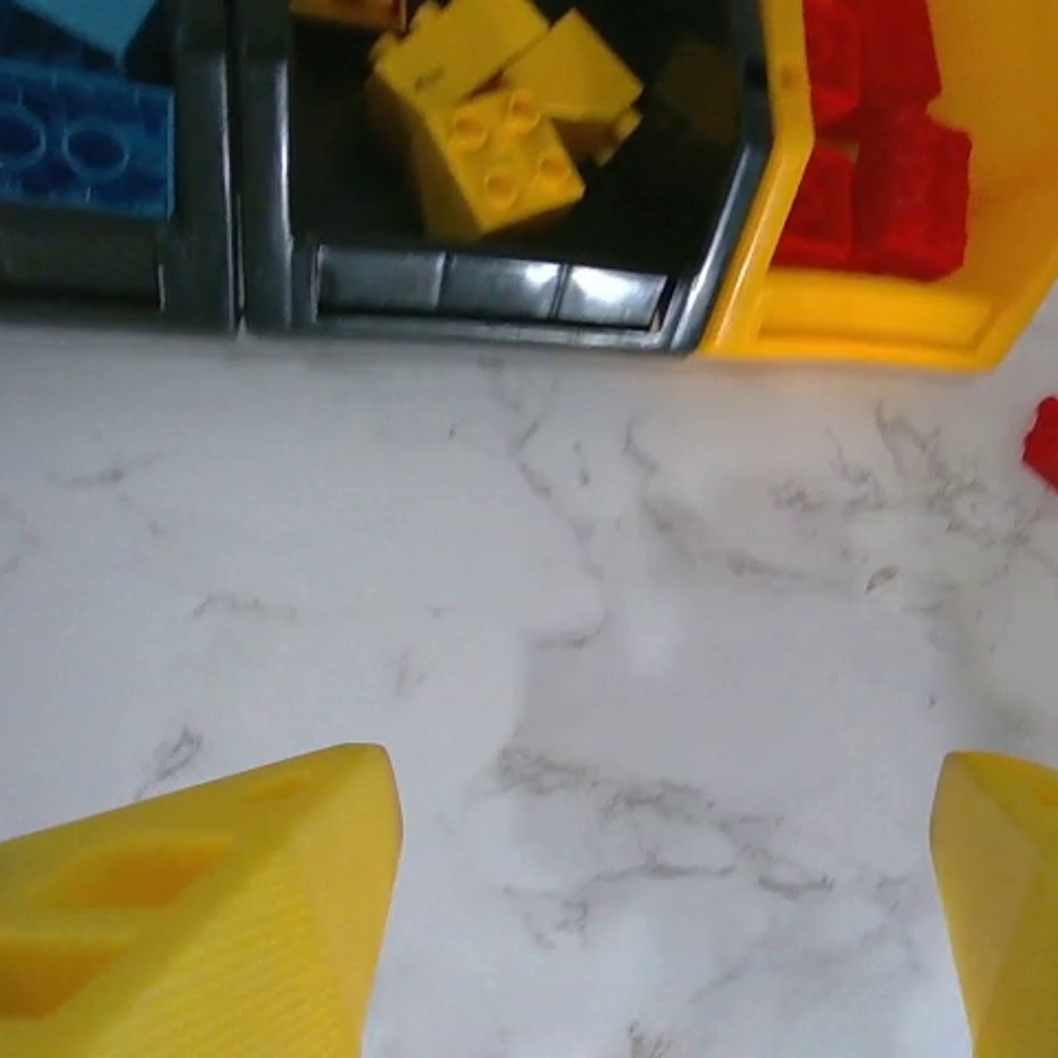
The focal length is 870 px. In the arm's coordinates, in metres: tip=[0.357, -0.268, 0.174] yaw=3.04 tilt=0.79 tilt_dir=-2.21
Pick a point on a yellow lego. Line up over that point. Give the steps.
Yellow lego: pixel (492, 166)
Where the gripper would land: (402, 700)
Error right in the image ~ 0.007 m
Error up in the image ~ 0.136 m
Image right, in the arm's axes = (cos(yaw), sin(yaw)) = (cos(3.04), sin(3.04)) = (-0.995, 0.101)
Image up, in the arm's axes = (-sin(yaw), cos(yaw)) = (-0.101, -0.995)
Move = error right * image right + error up * image up = 0.007 * (-0.995, 0.101) + 0.136 * (-0.101, -0.995) = (-0.021, -0.135) m
Target = tip + move = (0.357, -0.268) + (-0.021, -0.135) = (0.336, -0.403) m
Distance to move = sqrt((-0.021)**2 + (-0.135)**2) = 0.137 m
Lined up before moving (within 0.02 m)? 0.137 >= 0.02, so no
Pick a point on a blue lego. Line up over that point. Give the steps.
Blue lego: pixel (47, 137)
Where the gripper would land: (402, 700)
Error right in the image ~ -0.090 m
Error up in the image ~ 0.129 m
Image right, in the arm's axes = (cos(yaw), sin(yaw)) = (cos(3.04), sin(3.04)) = (-0.995, 0.101)
Image up, in the arm's axes = (-sin(yaw), cos(yaw)) = (-0.101, -0.995)
Move = error right * image right + error up * image up = -0.090 * (-0.995, 0.101) + 0.129 * (-0.101, -0.995) = (0.077, -0.137) m
Target = tip + move = (0.357, -0.268) + (0.077, -0.137) = (0.434, -0.405) m
Distance to move = sqrt(0.077**2 + (-0.137)**2) = 0.157 m
Lined up before moving (within 0.02 m)? 0.157 >= 0.02, so no
